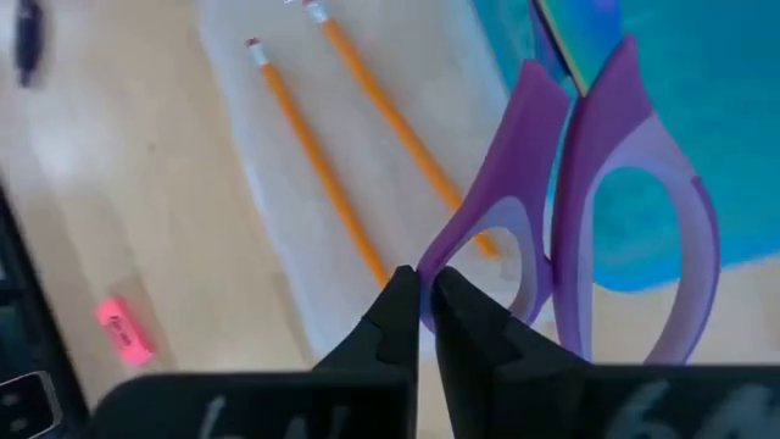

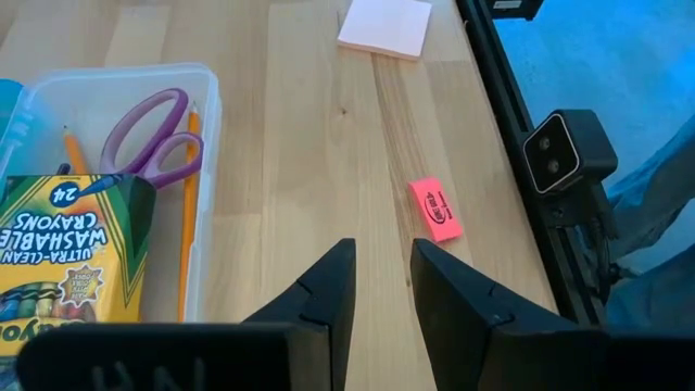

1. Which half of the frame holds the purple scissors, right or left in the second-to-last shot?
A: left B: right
B
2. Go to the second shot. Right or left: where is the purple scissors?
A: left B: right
A
